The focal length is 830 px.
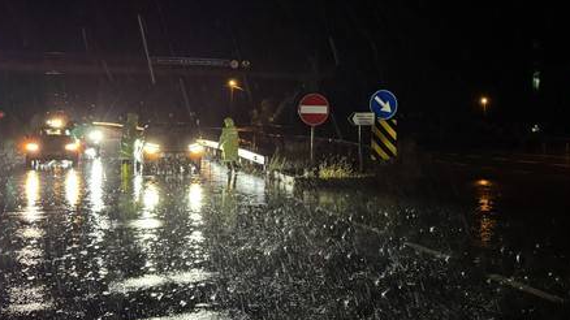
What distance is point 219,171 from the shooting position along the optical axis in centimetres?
2605

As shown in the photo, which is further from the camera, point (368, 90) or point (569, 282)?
point (368, 90)

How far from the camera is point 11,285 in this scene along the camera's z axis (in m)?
8.57

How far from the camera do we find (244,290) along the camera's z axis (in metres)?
8.12

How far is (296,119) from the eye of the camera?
58.1m

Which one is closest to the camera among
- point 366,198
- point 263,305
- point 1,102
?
point 263,305

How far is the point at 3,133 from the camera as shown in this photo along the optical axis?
5415 cm

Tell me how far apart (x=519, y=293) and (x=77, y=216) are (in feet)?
27.9

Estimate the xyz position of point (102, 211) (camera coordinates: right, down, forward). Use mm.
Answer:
(-3175, 894, 14864)

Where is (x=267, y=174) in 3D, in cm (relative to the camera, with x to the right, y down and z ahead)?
(-46, 40, 2260)

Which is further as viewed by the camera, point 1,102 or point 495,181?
point 1,102

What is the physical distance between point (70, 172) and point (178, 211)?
1130 centimetres

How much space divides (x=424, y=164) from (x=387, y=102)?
13.0 ft

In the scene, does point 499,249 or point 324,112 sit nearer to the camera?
point 499,249

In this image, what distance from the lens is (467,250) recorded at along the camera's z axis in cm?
1038

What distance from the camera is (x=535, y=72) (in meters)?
64.4

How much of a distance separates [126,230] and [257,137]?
67.3ft

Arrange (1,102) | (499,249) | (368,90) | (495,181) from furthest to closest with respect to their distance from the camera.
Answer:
1. (1,102)
2. (368,90)
3. (495,181)
4. (499,249)

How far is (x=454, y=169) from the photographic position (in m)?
26.0

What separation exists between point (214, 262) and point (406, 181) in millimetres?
11694

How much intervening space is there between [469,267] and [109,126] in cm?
5174

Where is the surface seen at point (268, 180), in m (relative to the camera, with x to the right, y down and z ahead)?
(-0.42, 0.53, 22.08)

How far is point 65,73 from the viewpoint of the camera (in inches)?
3127
